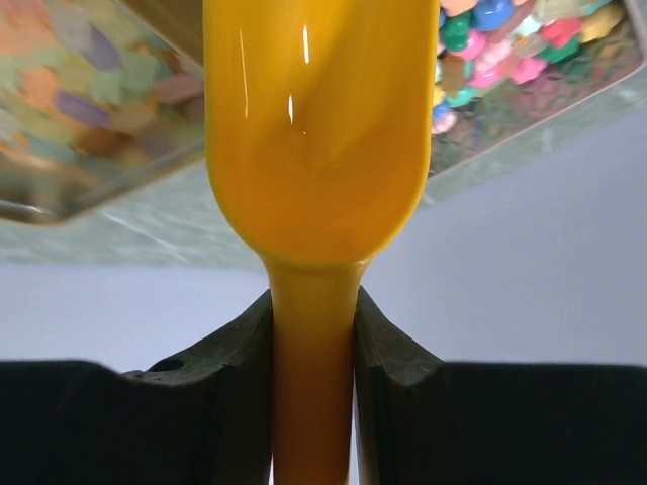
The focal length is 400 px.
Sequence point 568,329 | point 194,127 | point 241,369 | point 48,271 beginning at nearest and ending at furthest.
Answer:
1. point 241,369
2. point 194,127
3. point 568,329
4. point 48,271

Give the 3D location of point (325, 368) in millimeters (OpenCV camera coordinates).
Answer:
(-2, 34, 107)

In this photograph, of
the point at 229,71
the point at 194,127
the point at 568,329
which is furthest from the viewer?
the point at 568,329

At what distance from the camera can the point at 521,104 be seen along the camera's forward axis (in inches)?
10.93

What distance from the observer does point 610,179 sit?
0.425 m

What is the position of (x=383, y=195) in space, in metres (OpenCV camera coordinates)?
(0.013, -0.011, 0.100)

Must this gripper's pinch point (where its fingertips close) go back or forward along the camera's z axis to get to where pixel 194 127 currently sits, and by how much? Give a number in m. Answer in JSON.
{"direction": "forward", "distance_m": 0.077}

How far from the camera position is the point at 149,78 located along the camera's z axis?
0.699 ft

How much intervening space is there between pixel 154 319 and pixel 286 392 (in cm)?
55.3

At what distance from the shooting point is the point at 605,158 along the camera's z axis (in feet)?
1.408

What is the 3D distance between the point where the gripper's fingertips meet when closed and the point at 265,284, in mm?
622

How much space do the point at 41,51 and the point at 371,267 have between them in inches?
19.92

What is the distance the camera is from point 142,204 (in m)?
0.382

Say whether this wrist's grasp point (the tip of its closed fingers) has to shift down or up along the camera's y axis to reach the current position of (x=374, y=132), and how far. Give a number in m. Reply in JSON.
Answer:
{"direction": "up", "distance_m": 0.045}

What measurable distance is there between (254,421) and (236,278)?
25.59 inches

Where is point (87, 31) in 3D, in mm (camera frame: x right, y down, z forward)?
(-110, -94, 177)

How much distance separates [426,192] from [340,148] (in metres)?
0.415

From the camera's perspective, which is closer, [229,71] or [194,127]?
[229,71]

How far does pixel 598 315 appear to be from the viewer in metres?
0.418

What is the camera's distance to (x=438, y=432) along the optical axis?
3.3 centimetres

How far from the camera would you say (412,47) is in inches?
3.74

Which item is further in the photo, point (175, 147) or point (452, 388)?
point (175, 147)

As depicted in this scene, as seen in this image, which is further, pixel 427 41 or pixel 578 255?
pixel 578 255

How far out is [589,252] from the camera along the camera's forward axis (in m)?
0.430

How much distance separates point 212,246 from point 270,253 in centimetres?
46.2

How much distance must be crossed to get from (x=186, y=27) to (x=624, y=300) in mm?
460

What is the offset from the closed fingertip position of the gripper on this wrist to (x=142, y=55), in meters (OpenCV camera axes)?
(-0.089, -0.111, 0.047)
